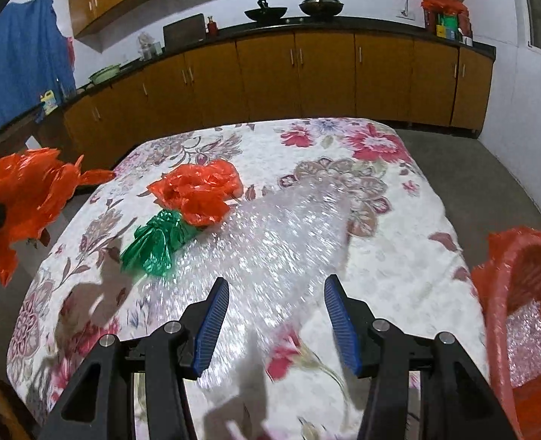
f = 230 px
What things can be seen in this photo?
Patterned tablecloth, crumpled orange and green items, black gripper fingers, cabinets, countertop, pans, blue cloth
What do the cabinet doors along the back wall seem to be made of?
They seem to be made of brown wood or a wood-look material.
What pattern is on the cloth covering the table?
It has a floral pattern with pink and brownish flowers on a white background.
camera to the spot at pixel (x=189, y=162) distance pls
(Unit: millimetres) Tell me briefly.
Roughly 349 mm.
